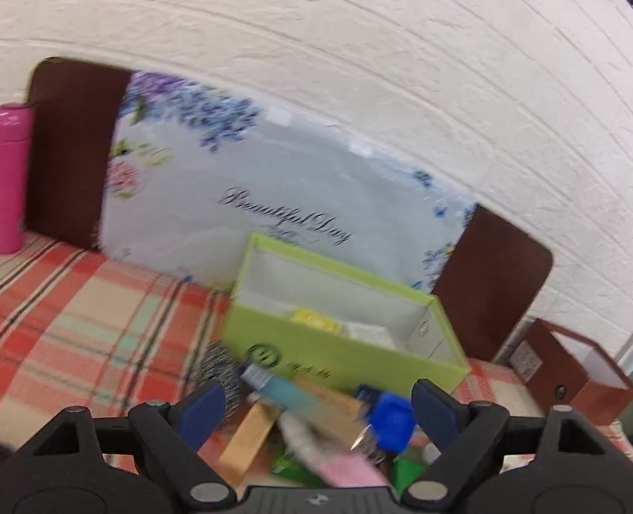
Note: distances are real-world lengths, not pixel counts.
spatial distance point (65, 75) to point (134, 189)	19.2 cm
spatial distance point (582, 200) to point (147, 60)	70.1 cm
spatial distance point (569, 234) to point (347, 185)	42.4 cm
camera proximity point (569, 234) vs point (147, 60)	Point (147, 60)
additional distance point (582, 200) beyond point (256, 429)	23.2 cm
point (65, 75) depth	35.6 cm
